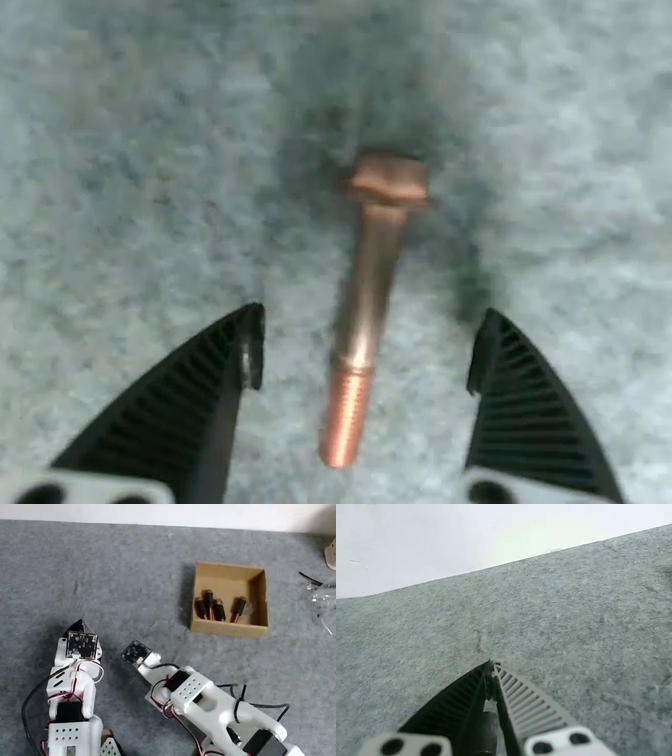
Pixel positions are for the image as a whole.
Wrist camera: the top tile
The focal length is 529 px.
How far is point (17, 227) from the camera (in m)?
0.118
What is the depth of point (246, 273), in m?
0.121
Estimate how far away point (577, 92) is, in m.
0.114
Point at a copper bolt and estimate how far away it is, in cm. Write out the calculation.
Position in the image: (372, 291)
Edges: (360, 444), (391, 154)
Size in the image = √((391 - 360)² + (444 - 154)²) = 292 px
True size ≈ 6.8 cm
Distance from the camera = focal length · true size / size in the image = 529 · 6.8 / 292 = 12.3 cm
